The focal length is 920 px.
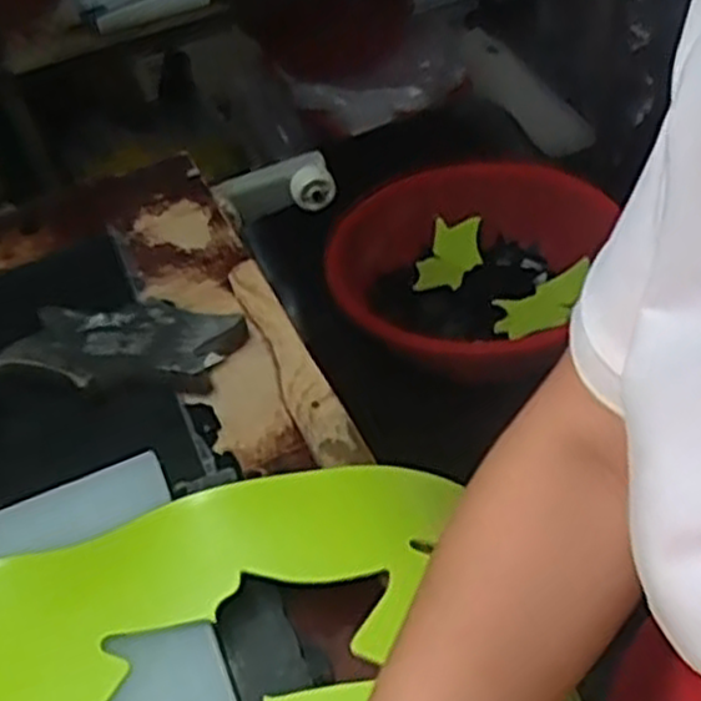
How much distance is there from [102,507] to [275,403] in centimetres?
14.1

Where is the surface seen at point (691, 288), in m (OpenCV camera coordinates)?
(0.105, -0.019, 0.285)

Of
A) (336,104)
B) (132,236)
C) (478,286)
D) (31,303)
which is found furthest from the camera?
(336,104)

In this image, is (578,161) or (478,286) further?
(578,161)

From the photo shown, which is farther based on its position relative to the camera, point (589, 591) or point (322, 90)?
point (322, 90)

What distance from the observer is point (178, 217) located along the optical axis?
835 mm

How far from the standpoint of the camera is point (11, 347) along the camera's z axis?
68.2 cm

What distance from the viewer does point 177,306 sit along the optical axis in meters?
0.74

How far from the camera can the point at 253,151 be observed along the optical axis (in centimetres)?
178.4

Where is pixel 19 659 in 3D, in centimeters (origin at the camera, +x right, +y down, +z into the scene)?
(-17.8, 16.6, 48.9)

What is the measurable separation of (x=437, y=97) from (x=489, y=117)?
183mm

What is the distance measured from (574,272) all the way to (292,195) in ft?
1.65

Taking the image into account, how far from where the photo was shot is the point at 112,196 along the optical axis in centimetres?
87.6

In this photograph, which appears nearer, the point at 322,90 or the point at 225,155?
the point at 225,155

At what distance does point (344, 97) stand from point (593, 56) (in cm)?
51.6

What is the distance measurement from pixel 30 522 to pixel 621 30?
164.9 centimetres

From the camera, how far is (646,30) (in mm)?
1854

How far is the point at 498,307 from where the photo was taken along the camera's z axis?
125.7 centimetres

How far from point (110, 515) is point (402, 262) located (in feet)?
2.70

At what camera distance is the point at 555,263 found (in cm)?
132.8

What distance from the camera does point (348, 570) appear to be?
0.51 metres

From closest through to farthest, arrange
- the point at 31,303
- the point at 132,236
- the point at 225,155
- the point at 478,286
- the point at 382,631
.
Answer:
1. the point at 382,631
2. the point at 31,303
3. the point at 132,236
4. the point at 478,286
5. the point at 225,155

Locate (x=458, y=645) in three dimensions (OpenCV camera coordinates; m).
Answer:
(0.043, 0.117, 0.365)
